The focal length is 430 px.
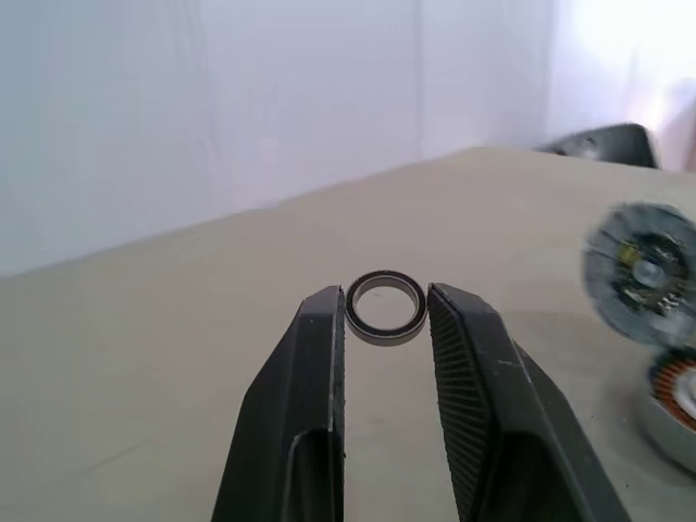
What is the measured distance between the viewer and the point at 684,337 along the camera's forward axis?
256 millimetres

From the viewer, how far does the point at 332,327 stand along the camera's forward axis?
2.95 inches

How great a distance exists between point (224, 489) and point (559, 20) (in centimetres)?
109.2

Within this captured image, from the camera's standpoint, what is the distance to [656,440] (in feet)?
0.739

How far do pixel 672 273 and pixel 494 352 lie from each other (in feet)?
0.885

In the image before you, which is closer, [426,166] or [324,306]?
[324,306]

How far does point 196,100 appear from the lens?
546mm

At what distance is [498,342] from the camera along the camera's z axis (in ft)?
0.232

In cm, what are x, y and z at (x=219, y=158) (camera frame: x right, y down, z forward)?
(-17.8, -14.6, 58.4)

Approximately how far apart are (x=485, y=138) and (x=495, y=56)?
15.7cm

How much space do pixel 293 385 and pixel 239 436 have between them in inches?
0.41

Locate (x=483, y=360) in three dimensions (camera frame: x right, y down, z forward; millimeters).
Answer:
(21, 15, 67)

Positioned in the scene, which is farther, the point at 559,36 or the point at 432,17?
the point at 559,36

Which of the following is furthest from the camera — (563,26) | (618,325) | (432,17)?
(563,26)

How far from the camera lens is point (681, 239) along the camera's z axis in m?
0.267

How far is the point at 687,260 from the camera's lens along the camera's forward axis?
266mm

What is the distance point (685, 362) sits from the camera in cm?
24.7

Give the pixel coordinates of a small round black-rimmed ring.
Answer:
(383, 338)
